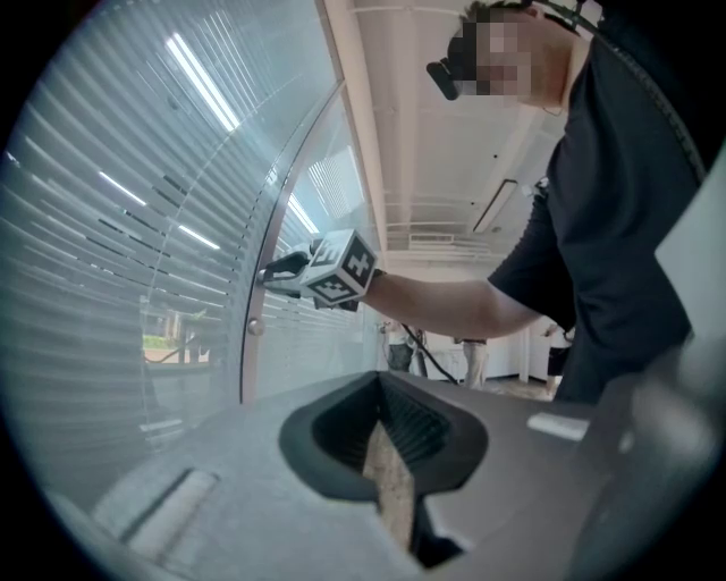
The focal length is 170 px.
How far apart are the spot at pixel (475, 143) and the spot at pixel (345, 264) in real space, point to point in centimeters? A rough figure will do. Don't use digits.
Two hundred eighty-three centimetres.
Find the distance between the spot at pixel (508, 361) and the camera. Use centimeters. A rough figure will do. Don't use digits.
Two hundred ninety-eight centimetres.
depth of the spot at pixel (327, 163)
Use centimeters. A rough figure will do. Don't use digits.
Sixty centimetres.
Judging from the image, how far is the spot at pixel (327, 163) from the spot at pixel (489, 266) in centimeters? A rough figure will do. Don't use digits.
Four hundred five centimetres.
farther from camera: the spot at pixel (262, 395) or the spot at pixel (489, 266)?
The spot at pixel (489, 266).
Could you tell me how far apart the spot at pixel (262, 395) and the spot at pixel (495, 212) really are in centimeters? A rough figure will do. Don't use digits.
Three hundred seventeen centimetres.
